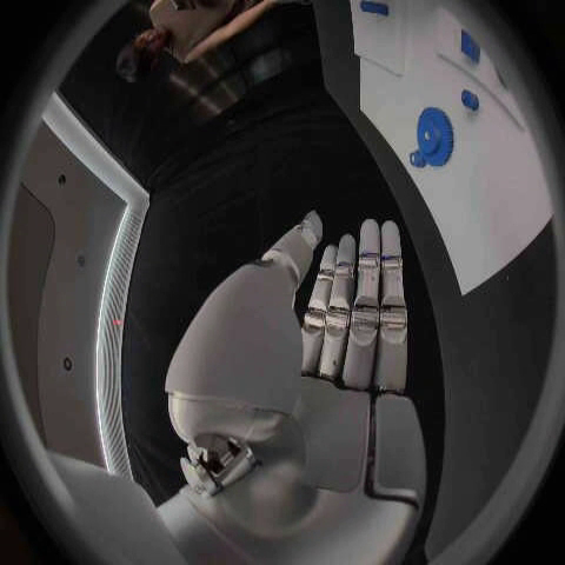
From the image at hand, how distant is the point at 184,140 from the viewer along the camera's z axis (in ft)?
2.90

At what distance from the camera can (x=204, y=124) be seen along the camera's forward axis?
0.85 metres

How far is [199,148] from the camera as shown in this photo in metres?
0.96
